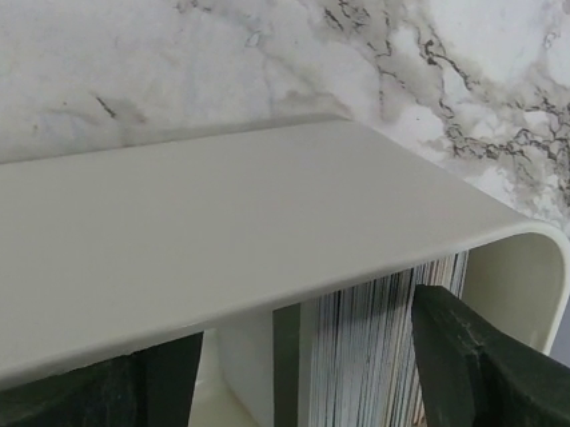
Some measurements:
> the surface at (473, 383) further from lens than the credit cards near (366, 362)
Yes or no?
no
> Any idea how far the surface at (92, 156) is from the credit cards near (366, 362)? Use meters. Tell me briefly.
Measured point to point, the surface at (92, 156) and the credit cards near (366, 362) are 0.090m apart.
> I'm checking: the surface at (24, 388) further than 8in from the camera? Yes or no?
no
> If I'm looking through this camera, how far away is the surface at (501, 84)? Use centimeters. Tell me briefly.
The distance from the camera to the surface at (501, 84) is 21.5cm.
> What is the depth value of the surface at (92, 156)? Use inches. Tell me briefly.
The estimated depth of the surface at (92, 156) from the camera is 5.8in.
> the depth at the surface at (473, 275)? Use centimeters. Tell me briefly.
The distance between the lens and the surface at (473, 275) is 16.3cm.
